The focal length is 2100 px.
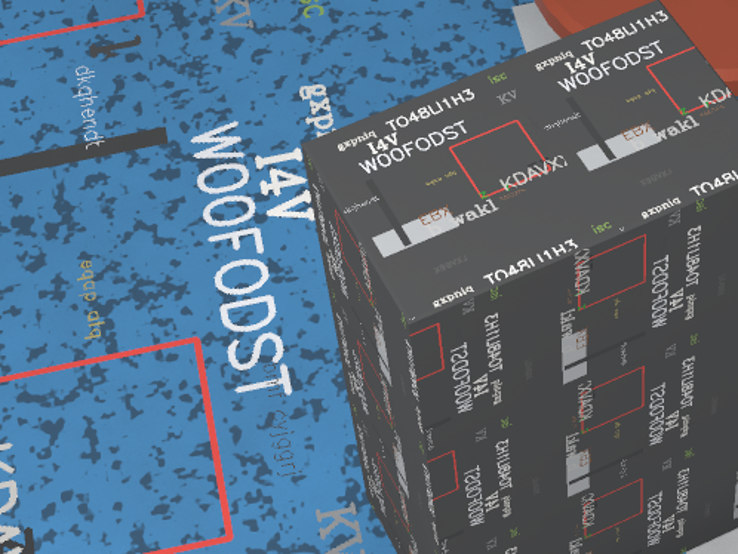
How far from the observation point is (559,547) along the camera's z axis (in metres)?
0.583

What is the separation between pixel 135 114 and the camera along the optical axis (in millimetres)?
749

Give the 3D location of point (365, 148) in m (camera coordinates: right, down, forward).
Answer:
(-0.001, -0.031, 0.508)

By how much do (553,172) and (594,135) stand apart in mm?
15

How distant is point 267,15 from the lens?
0.773m

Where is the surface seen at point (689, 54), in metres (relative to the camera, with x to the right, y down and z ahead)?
(0.079, -0.055, 0.516)

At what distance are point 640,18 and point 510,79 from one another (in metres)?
0.038

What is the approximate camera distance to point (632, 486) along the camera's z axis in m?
0.576

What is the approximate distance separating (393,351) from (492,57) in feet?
0.869

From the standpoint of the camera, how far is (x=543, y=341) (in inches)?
19.85

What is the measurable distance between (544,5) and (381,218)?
274mm

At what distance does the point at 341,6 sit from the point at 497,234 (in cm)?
30.0

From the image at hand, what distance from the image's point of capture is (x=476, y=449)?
527mm

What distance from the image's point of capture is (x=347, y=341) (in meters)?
0.562

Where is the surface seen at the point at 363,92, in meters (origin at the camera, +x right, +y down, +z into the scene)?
(-0.002, -0.065, 0.745)

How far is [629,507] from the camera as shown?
584 mm

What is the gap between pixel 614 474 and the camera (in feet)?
1.859
